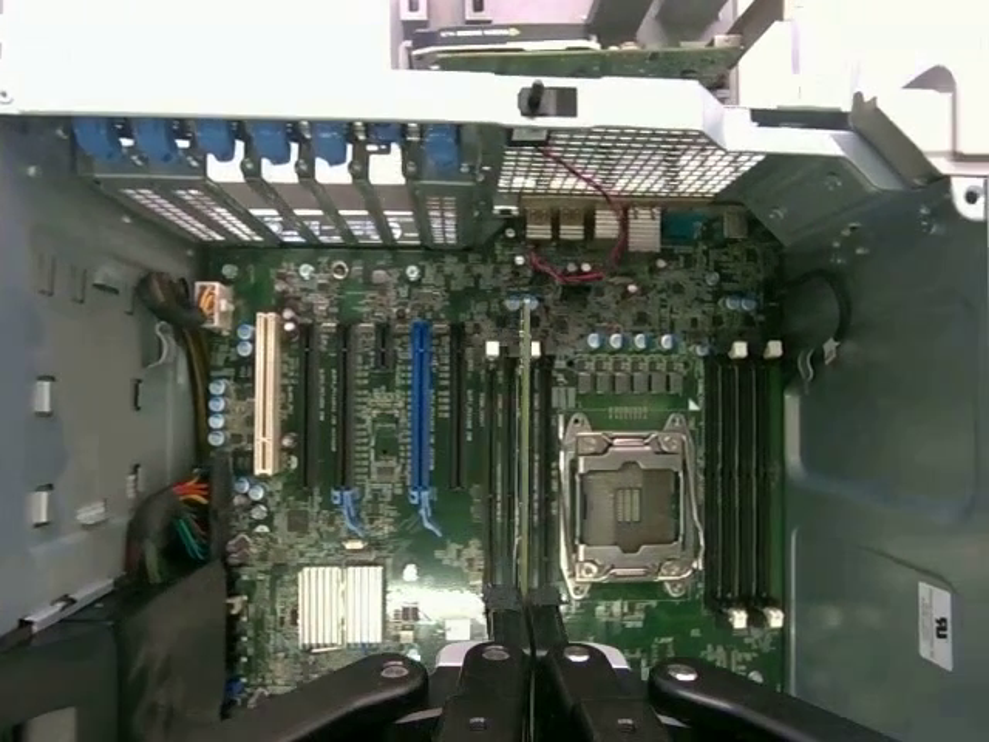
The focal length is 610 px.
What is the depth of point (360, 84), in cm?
19.0
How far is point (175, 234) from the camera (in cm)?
30.6
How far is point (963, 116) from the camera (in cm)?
20.3
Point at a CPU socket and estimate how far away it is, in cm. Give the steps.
Location: (629, 521)
Edge pixels: (631, 432), (631, 582)
Size in the image = 582 − 432 = 150 px
Real size ≈ 8.3 cm
Depth = focal length × real size ÷ size in the image = 610 × 8.3 ÷ 150 = 33.8 cm
